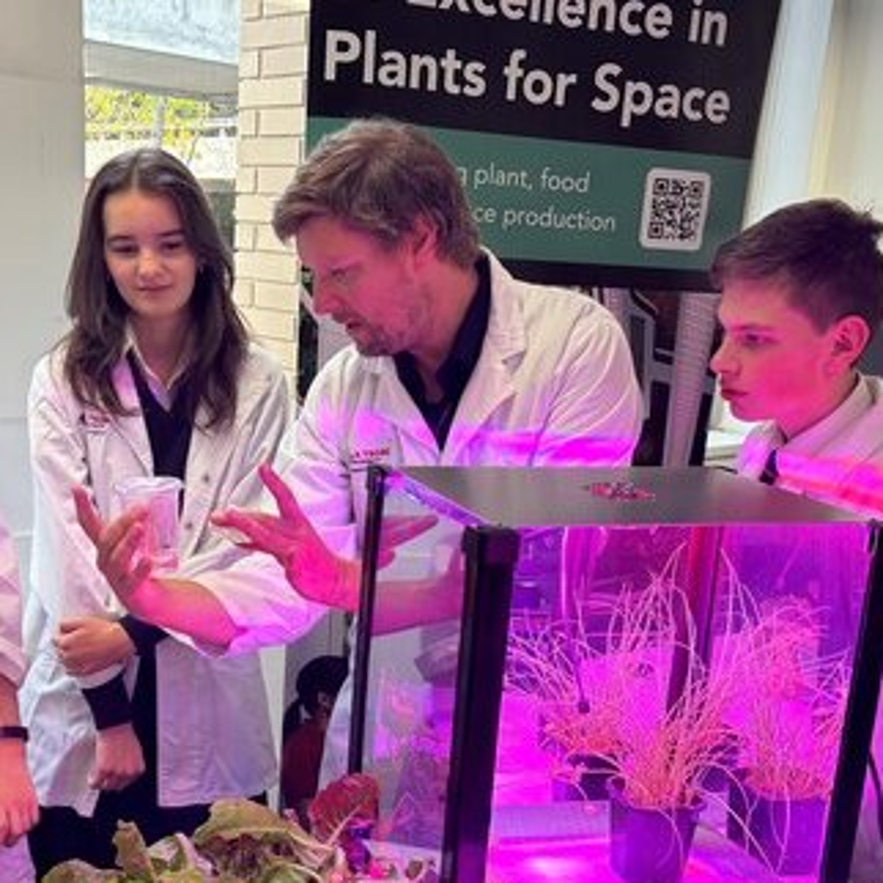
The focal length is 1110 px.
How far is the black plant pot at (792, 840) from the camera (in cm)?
114.1
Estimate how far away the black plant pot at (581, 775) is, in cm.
113.4
